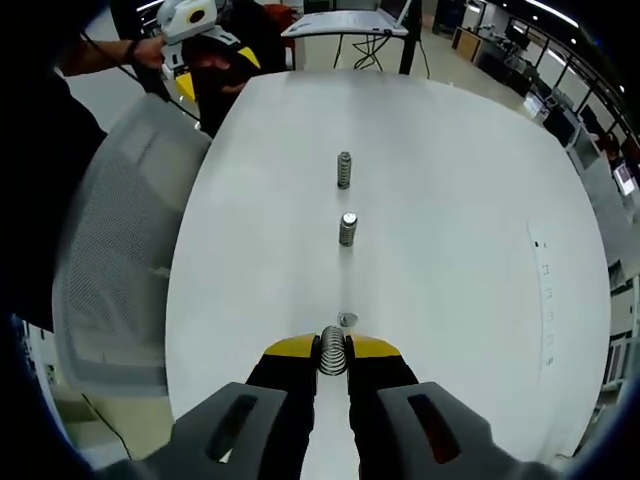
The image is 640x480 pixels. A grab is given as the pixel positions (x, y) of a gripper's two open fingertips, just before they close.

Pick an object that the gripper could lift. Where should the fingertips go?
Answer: [[328, 171], [359, 173]]

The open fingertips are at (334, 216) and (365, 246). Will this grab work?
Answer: Yes

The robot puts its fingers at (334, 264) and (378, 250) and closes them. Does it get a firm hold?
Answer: No

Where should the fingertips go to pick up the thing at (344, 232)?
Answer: [[330, 229], [365, 235]]

